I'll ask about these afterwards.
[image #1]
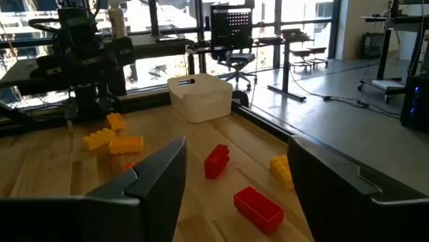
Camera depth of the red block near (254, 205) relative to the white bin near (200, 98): closer.
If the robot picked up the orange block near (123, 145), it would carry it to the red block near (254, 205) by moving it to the right in the frame.
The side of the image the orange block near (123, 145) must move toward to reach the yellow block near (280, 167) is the right.
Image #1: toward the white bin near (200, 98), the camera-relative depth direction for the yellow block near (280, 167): farther
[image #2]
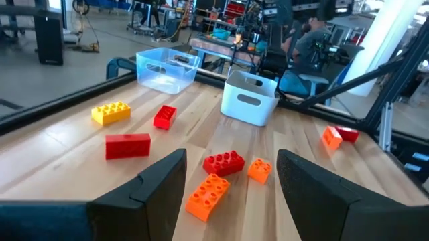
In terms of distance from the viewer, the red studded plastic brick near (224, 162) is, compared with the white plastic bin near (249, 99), closer.
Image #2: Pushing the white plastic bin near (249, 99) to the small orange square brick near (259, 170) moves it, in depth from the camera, closer
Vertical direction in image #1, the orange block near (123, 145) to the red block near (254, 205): down.
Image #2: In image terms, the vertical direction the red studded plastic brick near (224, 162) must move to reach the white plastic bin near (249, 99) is up.
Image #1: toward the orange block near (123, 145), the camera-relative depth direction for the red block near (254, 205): farther
